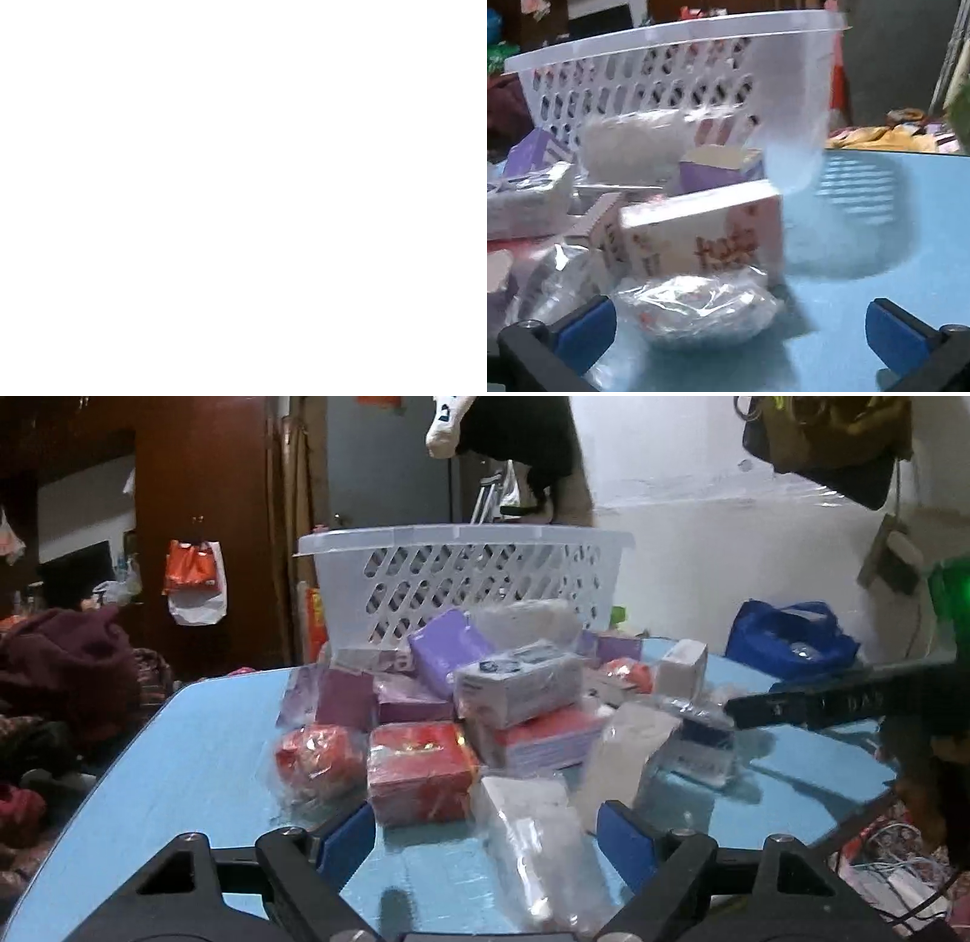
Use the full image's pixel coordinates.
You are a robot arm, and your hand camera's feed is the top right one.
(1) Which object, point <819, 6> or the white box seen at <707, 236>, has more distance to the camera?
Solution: Point <819, 6>.
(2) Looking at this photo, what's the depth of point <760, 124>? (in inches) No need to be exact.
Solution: 11 inches.
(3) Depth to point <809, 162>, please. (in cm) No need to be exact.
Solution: 31 centimeters.
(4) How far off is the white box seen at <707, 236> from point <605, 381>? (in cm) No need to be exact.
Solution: 7 centimeters.
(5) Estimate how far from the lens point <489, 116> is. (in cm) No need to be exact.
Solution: 105 centimeters.
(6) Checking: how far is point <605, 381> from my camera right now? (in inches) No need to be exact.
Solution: 6 inches.
